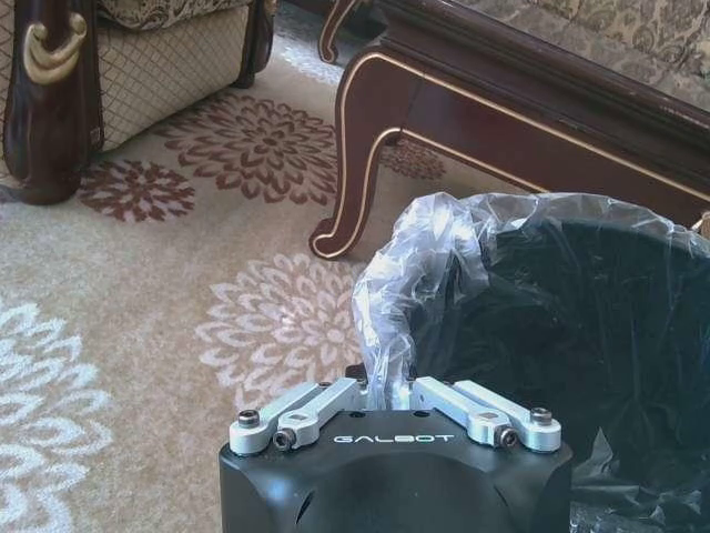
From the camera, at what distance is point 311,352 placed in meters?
0.723

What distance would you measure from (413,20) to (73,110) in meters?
0.555

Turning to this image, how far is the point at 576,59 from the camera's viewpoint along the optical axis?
58.1cm

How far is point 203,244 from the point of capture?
82.8 cm

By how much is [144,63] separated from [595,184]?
2.819ft

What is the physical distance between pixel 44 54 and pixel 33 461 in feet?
1.769

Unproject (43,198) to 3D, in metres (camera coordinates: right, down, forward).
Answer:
(-0.542, -0.129, 0.752)

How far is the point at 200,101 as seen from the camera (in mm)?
1240

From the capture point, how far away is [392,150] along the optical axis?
141.4 cm

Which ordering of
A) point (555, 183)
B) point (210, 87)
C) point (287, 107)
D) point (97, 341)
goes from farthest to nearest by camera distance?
point (287, 107) → point (210, 87) → point (555, 183) → point (97, 341)

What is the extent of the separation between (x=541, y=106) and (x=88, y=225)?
2.551 feet

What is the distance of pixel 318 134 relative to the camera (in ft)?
4.395

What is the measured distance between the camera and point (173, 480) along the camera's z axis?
51.8cm

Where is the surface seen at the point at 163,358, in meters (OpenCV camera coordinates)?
(-0.279, 0.124, 0.630)

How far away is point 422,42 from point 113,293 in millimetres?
605

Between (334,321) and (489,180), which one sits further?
(489,180)

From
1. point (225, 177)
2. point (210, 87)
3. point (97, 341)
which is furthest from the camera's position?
point (210, 87)

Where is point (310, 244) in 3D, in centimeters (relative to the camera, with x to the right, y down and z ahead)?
(-9.6, -5.7, 91.0)

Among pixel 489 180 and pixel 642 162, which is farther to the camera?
pixel 489 180

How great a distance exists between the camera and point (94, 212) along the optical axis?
79.6 cm

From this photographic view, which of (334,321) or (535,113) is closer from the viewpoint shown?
(535,113)

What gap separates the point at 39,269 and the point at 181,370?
28.4 centimetres

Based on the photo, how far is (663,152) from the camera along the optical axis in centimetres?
64.3
